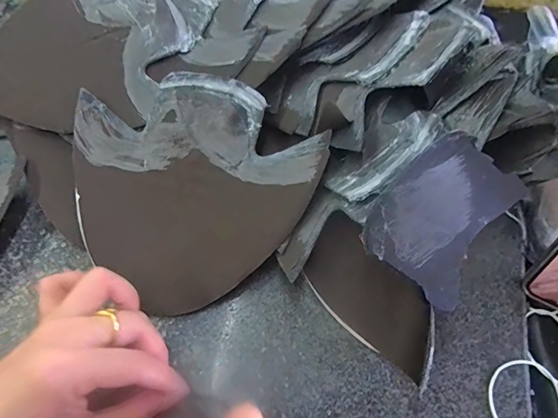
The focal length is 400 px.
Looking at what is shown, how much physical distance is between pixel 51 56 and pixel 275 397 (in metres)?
0.325

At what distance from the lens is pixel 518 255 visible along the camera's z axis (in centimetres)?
30.3

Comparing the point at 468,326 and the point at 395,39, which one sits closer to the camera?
the point at 468,326

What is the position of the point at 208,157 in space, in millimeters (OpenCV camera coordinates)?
(-53, -39, 300)

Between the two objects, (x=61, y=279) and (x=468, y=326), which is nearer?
(x=61, y=279)

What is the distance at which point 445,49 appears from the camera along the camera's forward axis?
27.2 centimetres

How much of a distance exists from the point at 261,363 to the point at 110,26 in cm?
30.7

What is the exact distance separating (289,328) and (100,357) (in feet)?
0.399

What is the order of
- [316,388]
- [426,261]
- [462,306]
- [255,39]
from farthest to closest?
[255,39] > [462,306] > [316,388] > [426,261]

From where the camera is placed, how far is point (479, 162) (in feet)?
0.737

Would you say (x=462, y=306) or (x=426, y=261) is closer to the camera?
(x=426, y=261)

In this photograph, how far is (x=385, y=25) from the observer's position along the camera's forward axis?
0.329 meters

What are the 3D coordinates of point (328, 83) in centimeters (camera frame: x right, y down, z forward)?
(4.0, -10.0, 31.7)

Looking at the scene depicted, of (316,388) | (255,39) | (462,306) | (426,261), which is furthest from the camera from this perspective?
(255,39)

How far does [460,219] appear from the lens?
0.747 feet

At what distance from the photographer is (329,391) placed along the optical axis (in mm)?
256

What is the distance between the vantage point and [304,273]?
0.291 metres

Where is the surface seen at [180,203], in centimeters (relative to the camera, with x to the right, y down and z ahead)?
(-7.3, -0.4, 29.5)

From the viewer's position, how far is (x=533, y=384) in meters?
0.274

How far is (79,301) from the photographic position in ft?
0.757

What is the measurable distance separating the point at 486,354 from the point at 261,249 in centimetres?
16.8

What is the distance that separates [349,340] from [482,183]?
5.19 inches

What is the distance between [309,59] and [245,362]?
0.240m
